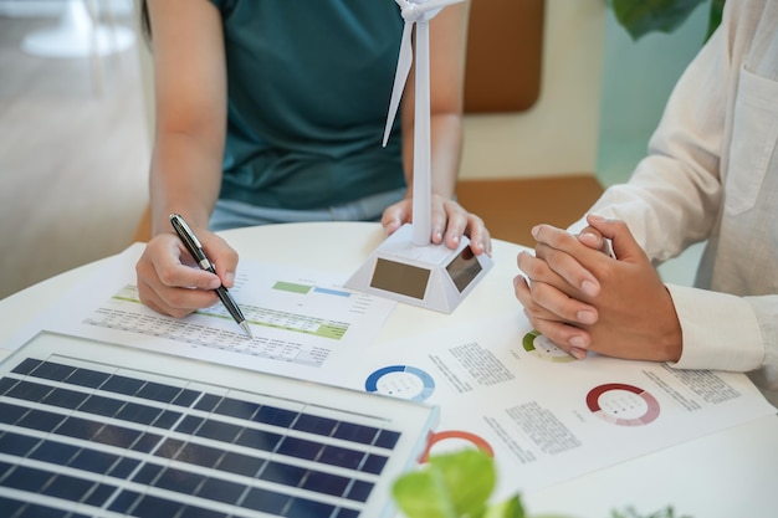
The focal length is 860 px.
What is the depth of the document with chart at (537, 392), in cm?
78.9
